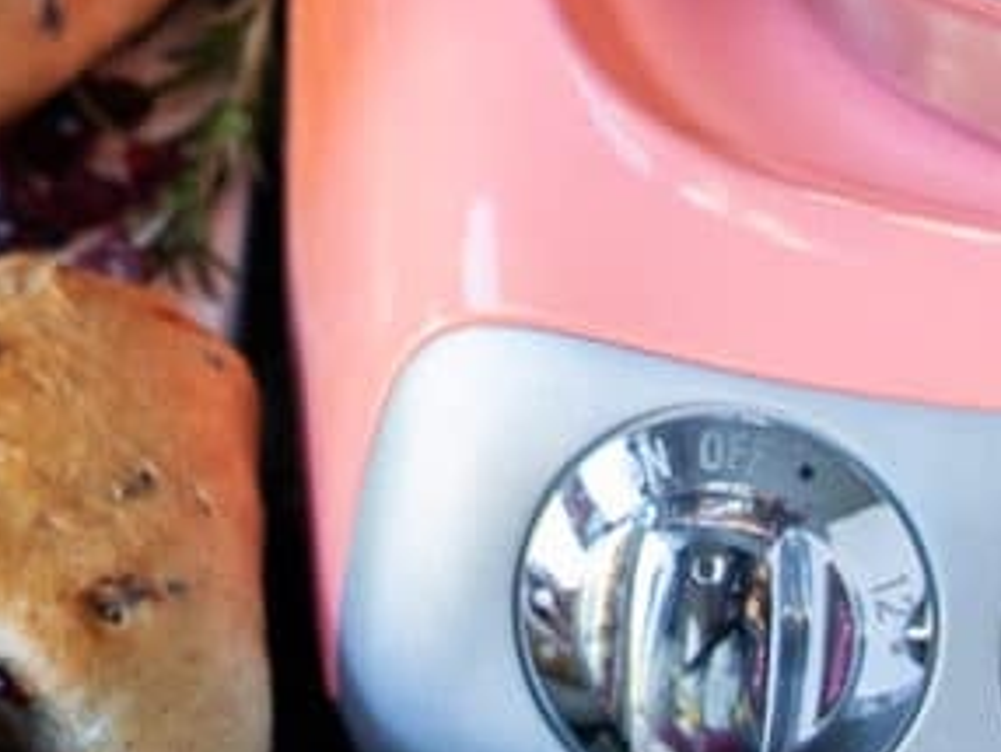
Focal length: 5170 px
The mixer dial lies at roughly seventy-three centimetres from the camera.
